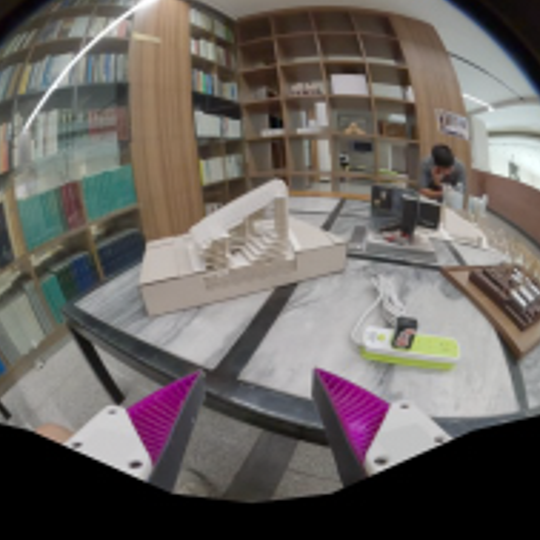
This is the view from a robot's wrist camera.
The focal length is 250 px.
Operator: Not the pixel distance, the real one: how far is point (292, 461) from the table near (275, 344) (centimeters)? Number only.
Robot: 44.1
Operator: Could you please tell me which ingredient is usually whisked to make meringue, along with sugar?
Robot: Egg whites
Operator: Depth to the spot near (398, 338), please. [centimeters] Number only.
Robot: 36.3
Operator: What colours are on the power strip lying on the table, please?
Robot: White and lime green
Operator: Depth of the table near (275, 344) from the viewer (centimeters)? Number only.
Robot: 44.4
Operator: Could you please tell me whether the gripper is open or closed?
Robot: The gripper is open.
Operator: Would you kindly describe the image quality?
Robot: Low resolution and slightly blurry
